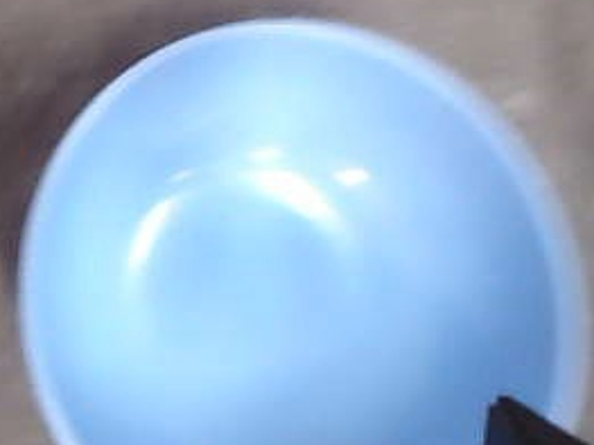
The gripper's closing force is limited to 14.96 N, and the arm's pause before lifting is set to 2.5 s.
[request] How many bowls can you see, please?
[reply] There is one bowl.
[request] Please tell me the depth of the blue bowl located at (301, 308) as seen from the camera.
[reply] ~28.7 centimeters.
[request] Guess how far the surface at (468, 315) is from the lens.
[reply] ~28.4 centimeters.
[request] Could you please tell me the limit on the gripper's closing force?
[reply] The gripper's closing force is limited to 14.96 N.
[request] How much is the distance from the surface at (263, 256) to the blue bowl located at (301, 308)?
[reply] ~1.8 centimeters.
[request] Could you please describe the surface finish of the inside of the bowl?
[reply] Smooth and glossy
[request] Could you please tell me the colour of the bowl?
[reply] Light blue
